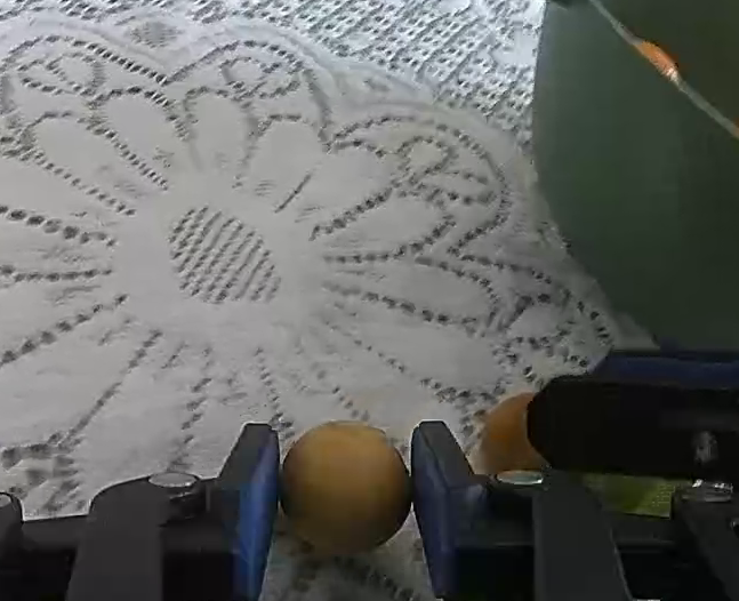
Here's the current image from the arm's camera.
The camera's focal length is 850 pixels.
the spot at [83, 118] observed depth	24.1 centimeters
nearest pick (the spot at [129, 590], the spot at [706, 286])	the spot at [129, 590]
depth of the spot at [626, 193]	21.3 centimeters
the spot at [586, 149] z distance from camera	22.1 centimeters
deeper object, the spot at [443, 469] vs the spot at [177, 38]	the spot at [177, 38]
